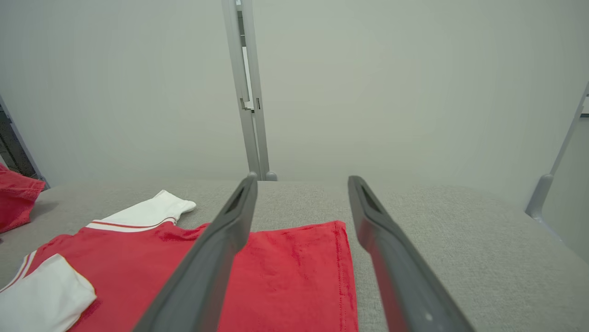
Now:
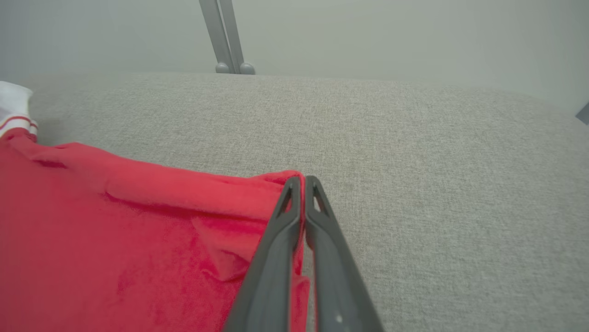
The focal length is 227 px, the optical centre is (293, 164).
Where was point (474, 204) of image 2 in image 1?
[433, 247]
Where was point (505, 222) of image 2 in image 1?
[451, 255]
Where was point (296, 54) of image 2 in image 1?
[308, 165]
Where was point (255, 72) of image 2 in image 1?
[277, 178]
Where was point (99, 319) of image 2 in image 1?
[244, 307]
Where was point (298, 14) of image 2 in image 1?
[310, 141]
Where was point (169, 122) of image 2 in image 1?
hidden
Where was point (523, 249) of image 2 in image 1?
[463, 268]
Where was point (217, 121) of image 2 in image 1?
[278, 209]
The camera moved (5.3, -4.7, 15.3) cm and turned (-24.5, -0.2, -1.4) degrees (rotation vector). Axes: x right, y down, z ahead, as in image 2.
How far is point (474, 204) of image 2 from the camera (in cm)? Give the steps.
Match in image 1: (433, 247)
Lens distortion: small
Without the rotation = (433, 247) rotated by (24.5, 0.2, 1.4) degrees = (425, 150)
Parallax in y = 150 - 204 = -54 px
Pixels from centre = 150 - 164 = -14 px
Depth = (focal length × move down - pixels from centre × move ahead) / parallax = (227 × (-4.7) - (-14) × 15.3) / (-54) = (-1066.9 - (-214.2)) / (-54) = -852.7 / (-54) = 15.8 cm
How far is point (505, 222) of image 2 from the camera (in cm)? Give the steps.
Match in image 1: (451, 255)
Lens distortion: too large to triangulate
Depth by eye ≈ 15.4 cm
